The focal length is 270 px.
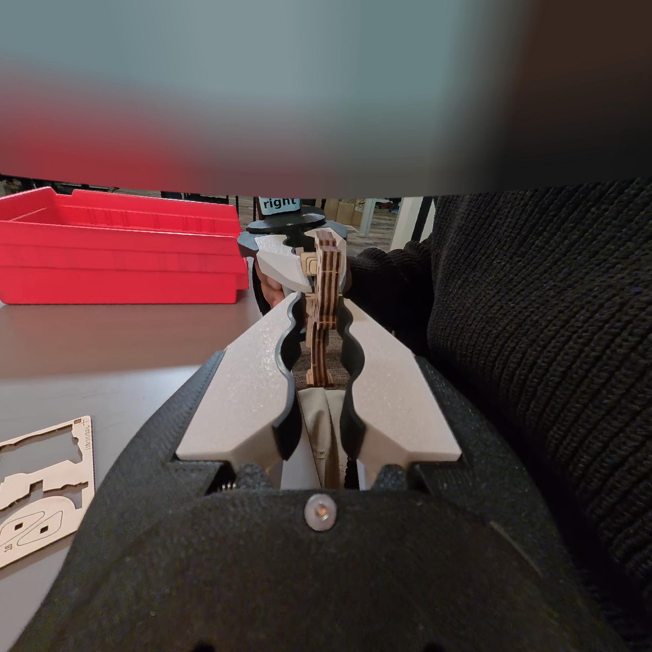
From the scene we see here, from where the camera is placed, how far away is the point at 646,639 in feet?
0.339

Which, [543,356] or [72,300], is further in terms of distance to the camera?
[72,300]

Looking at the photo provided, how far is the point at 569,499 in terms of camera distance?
0.126 m

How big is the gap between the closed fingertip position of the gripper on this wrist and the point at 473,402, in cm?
13.0

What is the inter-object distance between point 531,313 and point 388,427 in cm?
11.4

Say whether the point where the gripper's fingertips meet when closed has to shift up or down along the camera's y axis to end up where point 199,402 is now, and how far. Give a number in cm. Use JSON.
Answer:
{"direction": "down", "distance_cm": 3.6}

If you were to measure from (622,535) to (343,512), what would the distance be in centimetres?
12.3

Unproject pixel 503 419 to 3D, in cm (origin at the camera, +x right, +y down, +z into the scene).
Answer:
(10.7, 5.6, 16.5)

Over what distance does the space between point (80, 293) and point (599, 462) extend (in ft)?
1.588

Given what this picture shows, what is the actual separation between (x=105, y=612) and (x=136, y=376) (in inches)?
10.74

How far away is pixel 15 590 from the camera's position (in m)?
0.137

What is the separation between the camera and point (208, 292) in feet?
1.264

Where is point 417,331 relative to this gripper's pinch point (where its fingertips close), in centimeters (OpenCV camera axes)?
(11.7, 2.1, 19.7)

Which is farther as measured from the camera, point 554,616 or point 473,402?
point 473,402

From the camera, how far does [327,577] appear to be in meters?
0.043

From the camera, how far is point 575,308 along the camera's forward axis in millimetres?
117

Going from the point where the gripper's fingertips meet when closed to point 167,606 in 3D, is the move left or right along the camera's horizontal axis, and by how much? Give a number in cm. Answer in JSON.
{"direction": "left", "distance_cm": 2.3}

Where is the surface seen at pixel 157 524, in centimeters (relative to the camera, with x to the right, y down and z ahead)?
(-3.2, 3.8, 5.2)

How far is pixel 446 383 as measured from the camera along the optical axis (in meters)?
0.084

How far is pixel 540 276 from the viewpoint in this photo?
5.41 inches

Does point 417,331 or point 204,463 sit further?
point 417,331

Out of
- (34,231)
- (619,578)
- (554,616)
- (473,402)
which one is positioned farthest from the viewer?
(34,231)

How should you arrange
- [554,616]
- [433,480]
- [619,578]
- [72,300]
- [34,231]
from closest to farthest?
[554,616] → [433,480] → [619,578] → [34,231] → [72,300]

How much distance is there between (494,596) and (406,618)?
1.4cm

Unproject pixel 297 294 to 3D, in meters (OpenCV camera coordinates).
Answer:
(-0.013, -0.015, 0.130)

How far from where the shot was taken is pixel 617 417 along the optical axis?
98mm

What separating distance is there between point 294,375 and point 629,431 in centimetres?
27.5
